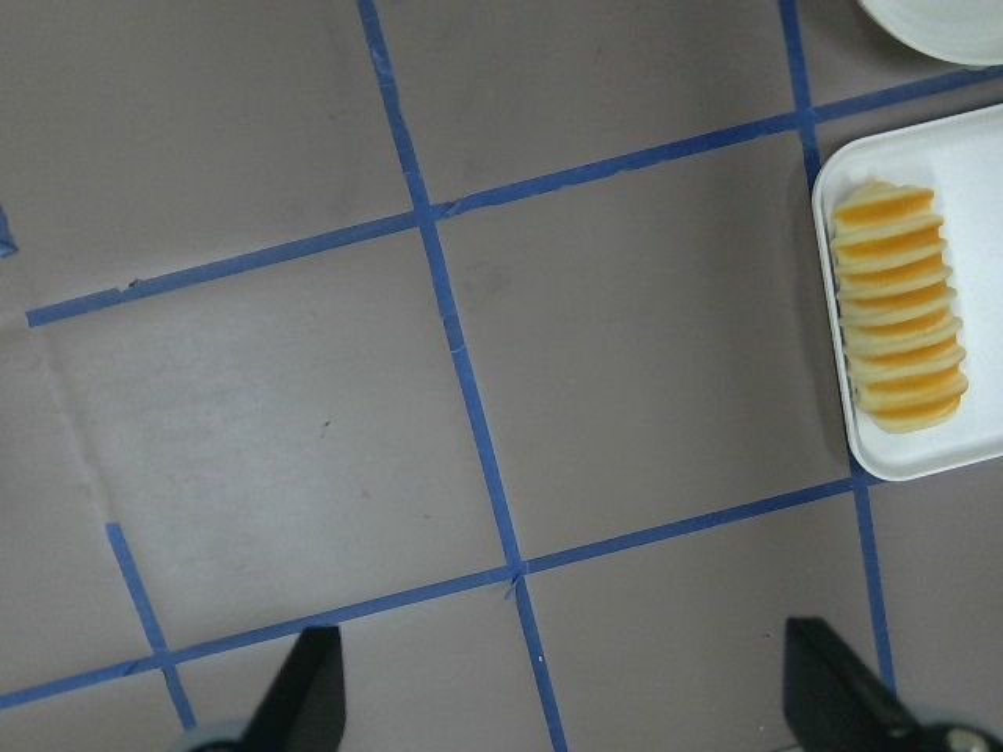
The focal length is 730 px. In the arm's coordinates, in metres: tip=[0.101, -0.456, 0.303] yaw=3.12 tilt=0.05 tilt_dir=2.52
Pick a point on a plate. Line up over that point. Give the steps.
Plate: pixel (952, 155)
Going straight down, the gripper lands at: (505, 400)
Error right in the image ≈ 0.278 m
Error up in the image ≈ 0.145 m
Image right, in the arm's axes = (cos(yaw), sin(yaw)) = (cos(3.12), sin(3.12)) = (-1.000, 0.022)
Image up, in the arm's axes = (-sin(yaw), cos(yaw)) = (-0.022, -1.000)
Move = error right × image right + error up × image up = 0.278 × (-1.000, 0.022) + 0.145 × (-0.022, -1.000) = (-0.281, -0.139) m
New position = tip + move = (0.101, -0.456) + (-0.281, -0.139) = (-0.180, -0.595) m
Distance to move = √((-0.281)² + (-0.139)²) = 0.313 m
Lined up before the move (within 0.02 m)? 0.313 ≥ 0.02, so no
